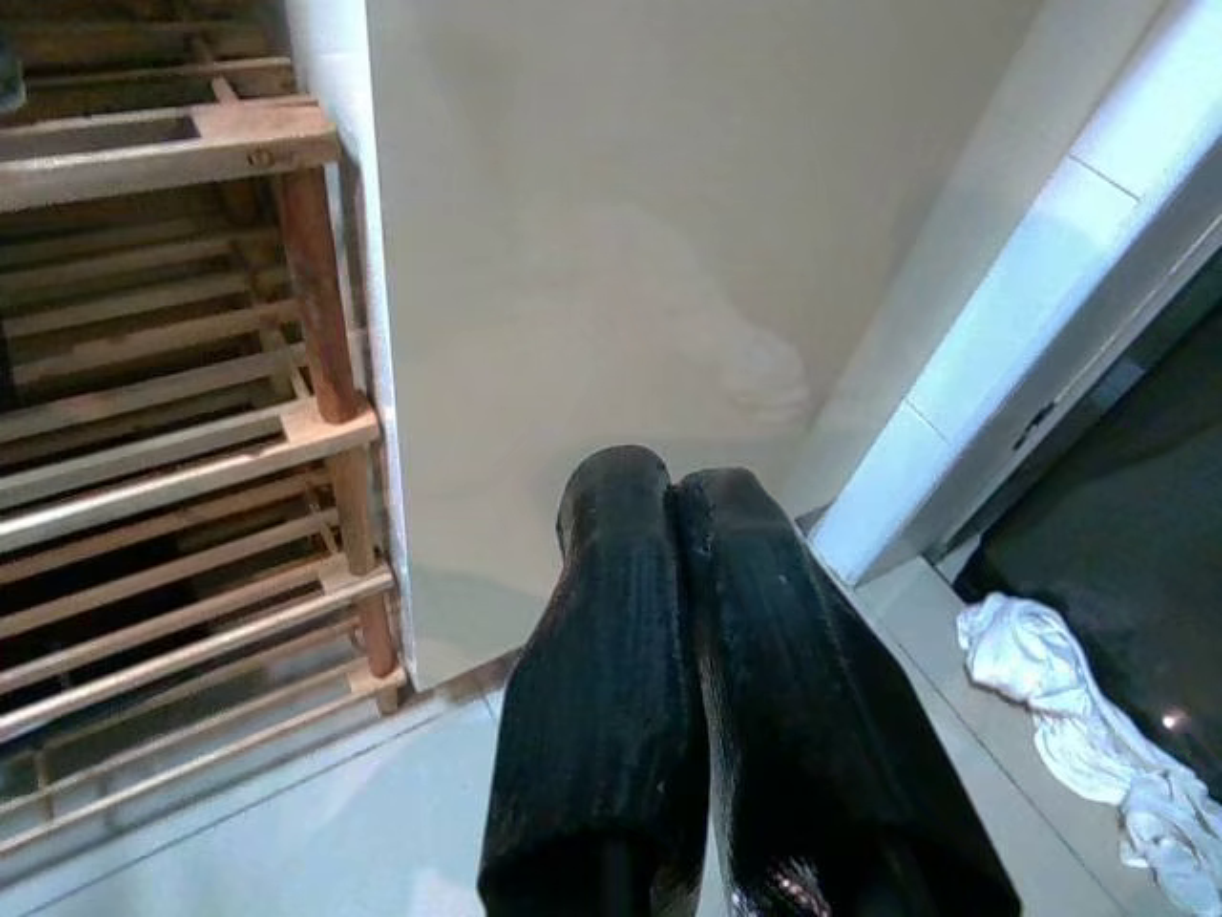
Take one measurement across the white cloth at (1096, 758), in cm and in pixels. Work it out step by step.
True size ≈ 11.9 cm
Endpoints: (1064, 786), (1135, 726)
Apparent size = sqrt((1135 - 1064)^2 + (786 - 726)^2) = 93 px
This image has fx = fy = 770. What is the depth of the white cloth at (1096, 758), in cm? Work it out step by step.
Distance = focal length * true size / apparent size = 770 * 11.9 / 93 = 98.5 cm
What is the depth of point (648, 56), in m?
0.351
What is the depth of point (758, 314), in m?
0.574
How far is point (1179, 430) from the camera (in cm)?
81.6
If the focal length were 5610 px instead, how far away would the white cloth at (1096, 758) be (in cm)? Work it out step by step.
Distance = focal length * true size / apparent size = 5610 * 11.9 / 93 = 717.8 cm
